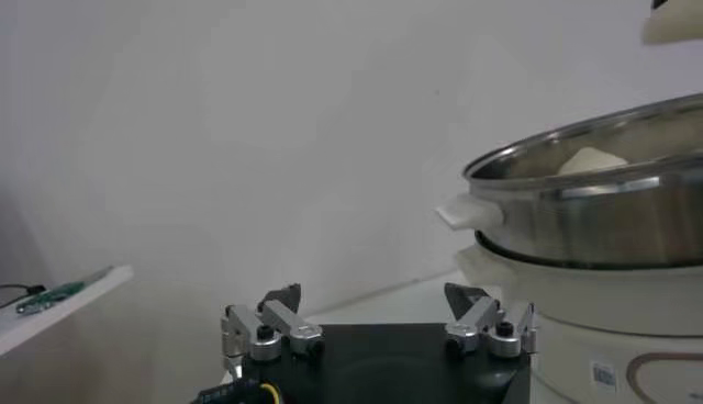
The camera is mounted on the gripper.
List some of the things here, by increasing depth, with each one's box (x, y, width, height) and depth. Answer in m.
- stainless steel steamer pot: [437, 94, 266, 175]; 0.229 m
- white electric cooker: [437, 94, 266, 309]; 0.249 m
- green circuit board: [15, 281, 71, 34]; 0.453 m

